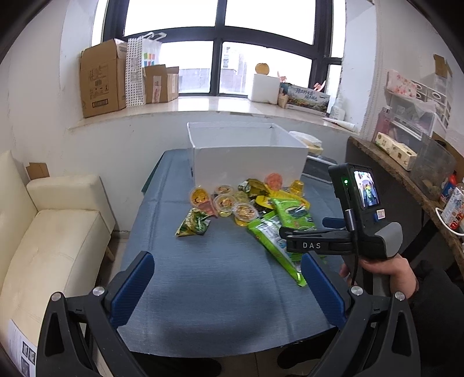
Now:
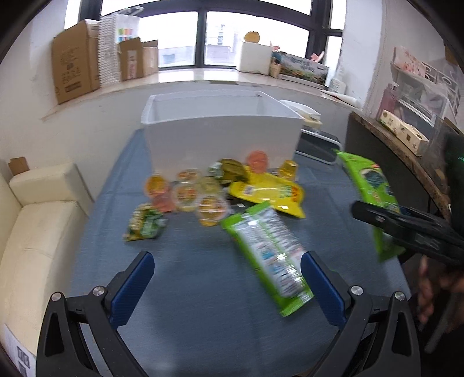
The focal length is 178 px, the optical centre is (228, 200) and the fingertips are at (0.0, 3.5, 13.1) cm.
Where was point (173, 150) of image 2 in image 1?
[213, 169]
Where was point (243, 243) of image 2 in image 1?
[266, 238]
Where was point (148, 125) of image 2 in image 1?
[196, 149]
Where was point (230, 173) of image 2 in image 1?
[256, 188]
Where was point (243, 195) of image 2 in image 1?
[266, 204]
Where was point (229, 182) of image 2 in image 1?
[255, 195]
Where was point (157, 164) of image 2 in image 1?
[199, 180]
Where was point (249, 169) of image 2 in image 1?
[268, 187]
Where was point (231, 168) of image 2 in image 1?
[256, 185]
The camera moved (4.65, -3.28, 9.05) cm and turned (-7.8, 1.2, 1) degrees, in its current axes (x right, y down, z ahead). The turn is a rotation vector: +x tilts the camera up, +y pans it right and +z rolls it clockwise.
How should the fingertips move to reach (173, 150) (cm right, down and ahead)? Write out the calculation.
Same point in image 1: (213, 169)
Lens distortion: too large to triangulate
Depth ≈ 26.7 cm
Right of the camera ≈ -8.8 cm
Down from the camera ≈ -8.0 cm
From the fingertips = (right, down, depth) - fingertips = (-8.8, -8.0, 26.7) - (0.0, 3.5, 13.1) = (-8.8, -11.5, 13.6) cm
If I closed now, would that point be between the fingertips? no
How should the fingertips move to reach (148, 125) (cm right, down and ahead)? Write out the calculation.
Same point in image 1: (196, 149)
Lens distortion: too large to triangulate
Depth ≈ 22.2 cm
Right of the camera ≈ -11.7 cm
Down from the camera ≈ -10.8 cm
From the fingertips = (right, down, depth) - fingertips = (-11.7, -10.8, 22.2) - (0.0, 3.5, 13.1) = (-11.7, -14.3, 9.1) cm
If I closed now, would that point be between the fingertips? no
